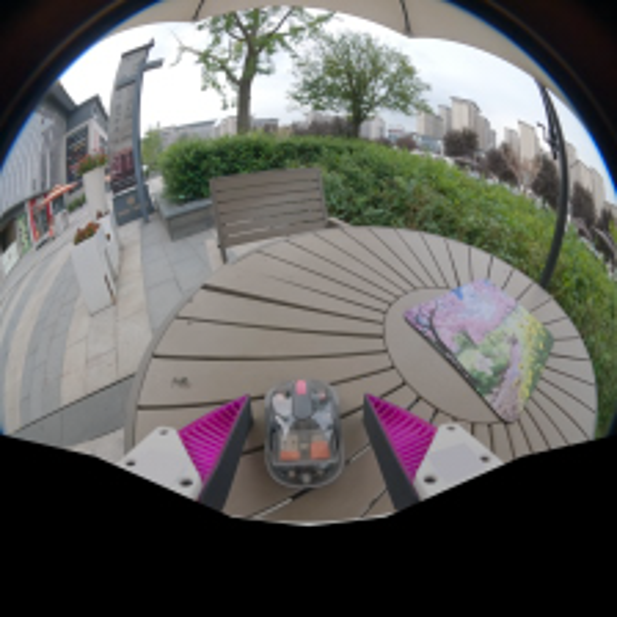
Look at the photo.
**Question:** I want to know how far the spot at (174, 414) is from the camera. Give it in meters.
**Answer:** ~0.189 m.

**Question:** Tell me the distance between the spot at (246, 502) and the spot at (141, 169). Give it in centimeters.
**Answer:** ~479.3 cm.

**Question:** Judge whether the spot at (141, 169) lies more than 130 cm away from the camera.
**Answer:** Yes.

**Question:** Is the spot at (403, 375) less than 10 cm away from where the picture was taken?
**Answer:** No.

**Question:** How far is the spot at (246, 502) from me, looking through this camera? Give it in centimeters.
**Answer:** ~13.2 cm.

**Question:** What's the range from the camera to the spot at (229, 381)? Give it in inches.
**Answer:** ~9.0 in.

